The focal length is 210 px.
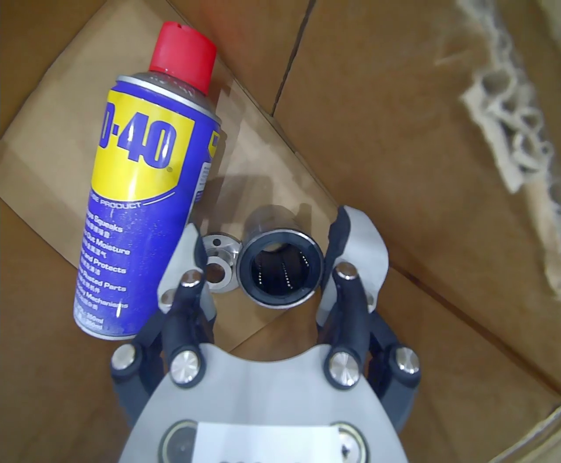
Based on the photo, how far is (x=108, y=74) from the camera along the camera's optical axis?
143 mm

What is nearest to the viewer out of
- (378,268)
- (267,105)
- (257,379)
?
(257,379)

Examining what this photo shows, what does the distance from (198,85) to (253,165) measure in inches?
2.60

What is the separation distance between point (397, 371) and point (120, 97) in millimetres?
165

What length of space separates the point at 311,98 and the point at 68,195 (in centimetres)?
20.6

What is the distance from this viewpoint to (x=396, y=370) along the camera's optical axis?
2.48 inches

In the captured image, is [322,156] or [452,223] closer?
[452,223]

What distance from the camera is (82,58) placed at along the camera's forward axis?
5.44 inches

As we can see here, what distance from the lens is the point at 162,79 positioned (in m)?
0.105

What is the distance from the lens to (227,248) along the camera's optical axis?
18.3cm

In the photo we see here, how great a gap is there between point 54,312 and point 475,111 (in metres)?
0.247

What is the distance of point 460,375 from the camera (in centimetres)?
8.6

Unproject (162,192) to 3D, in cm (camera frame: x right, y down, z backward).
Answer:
(-6.4, -1.8, -11.7)

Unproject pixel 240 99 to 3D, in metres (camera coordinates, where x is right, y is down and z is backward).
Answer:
(-0.026, -0.095, -0.156)

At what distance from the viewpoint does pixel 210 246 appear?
7.09 inches

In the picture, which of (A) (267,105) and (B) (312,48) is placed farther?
(A) (267,105)

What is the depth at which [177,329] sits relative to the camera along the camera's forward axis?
0.068m

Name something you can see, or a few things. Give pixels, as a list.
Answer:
- small flanged ring (217, 263)
- short metal sleeve (281, 272)
